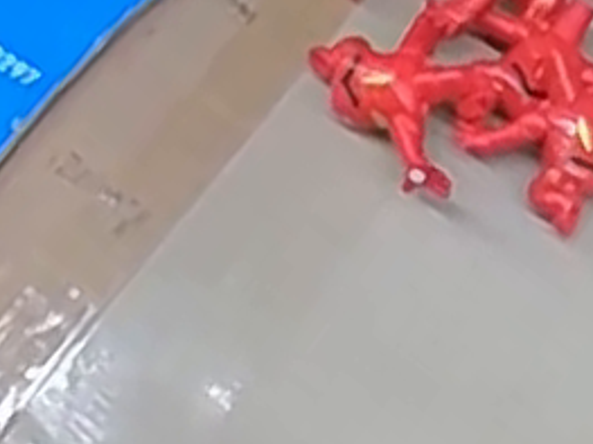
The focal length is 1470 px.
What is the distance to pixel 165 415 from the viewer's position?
31.6 cm

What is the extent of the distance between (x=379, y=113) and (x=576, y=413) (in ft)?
0.254

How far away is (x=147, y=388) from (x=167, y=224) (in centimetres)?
3.8

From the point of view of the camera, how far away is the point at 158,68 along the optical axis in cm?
34.8

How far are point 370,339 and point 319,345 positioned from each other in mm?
11

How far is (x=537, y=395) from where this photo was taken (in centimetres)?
30.7

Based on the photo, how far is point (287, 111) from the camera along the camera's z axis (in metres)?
0.341

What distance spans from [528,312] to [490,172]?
0.033 meters

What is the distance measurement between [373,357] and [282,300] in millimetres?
24

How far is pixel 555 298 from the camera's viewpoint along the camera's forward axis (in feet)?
1.035

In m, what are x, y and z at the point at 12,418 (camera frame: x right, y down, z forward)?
(-0.059, 0.041, 0.320)

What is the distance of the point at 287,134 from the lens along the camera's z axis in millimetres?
338

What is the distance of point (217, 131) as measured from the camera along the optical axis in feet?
1.118

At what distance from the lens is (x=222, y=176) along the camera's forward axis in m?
0.336

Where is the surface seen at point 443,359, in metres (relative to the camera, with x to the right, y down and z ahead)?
(0.031, 0.029, 0.312)

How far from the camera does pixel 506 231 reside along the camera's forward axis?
0.322m

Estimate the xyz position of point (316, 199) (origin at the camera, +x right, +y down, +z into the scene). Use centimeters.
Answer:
(0.5, -0.5, 33.0)

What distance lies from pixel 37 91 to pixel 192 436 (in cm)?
9.0
